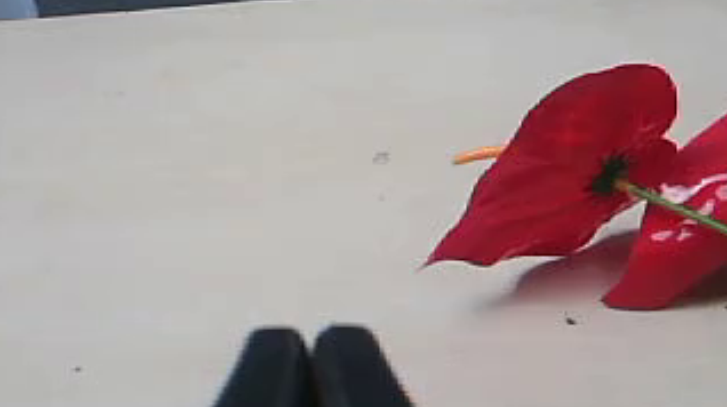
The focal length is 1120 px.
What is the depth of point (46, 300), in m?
0.471
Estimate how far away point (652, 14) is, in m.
0.649
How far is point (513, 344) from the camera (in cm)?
41.3
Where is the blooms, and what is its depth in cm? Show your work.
Position in the image: (643, 177)
Edges: (457, 260), (674, 81)
Size in pixels = √((674 - 457)² + (260 - 81)²) = 281 px
True size ≈ 10.4 cm
Distance = focal length · true size / size in pixels = 1120 · 10.4 / 281 = 41.5 cm
